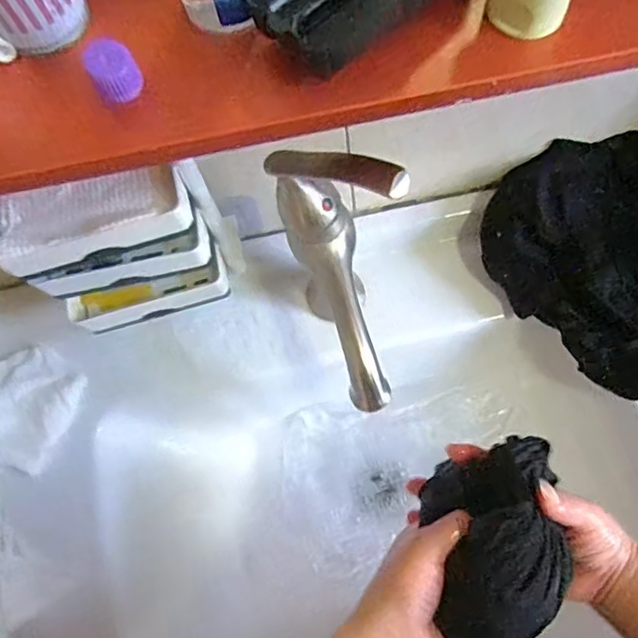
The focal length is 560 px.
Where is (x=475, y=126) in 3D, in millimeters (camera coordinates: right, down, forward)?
(140, -168, 510)

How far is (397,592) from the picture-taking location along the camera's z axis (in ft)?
1.039

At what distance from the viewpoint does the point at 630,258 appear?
1.559ft

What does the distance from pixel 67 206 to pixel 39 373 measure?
0.211 m

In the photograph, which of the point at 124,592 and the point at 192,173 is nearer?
the point at 192,173

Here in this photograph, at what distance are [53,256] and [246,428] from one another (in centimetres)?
28.4

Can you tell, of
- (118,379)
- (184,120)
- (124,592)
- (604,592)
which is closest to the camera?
(184,120)

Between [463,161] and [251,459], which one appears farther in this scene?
[251,459]

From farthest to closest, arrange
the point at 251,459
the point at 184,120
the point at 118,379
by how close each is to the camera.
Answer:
the point at 251,459 → the point at 118,379 → the point at 184,120

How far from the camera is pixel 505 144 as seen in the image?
0.507 metres

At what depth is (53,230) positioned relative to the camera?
37.8 cm

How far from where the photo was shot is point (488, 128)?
0.507m

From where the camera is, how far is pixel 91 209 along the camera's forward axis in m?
0.385

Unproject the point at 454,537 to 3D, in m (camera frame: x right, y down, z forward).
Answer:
(0.082, 0.133, 0.322)

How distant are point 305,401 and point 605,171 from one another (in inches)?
13.78

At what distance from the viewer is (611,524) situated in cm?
34.6

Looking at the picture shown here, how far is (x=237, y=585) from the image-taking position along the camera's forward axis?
1.777ft

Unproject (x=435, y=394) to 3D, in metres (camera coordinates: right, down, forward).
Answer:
(0.127, 0.082, 0.592)

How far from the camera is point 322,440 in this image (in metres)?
0.608

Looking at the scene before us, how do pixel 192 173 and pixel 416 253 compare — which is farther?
pixel 416 253

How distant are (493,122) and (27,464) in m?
0.497

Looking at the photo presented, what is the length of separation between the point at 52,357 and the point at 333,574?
0.339m
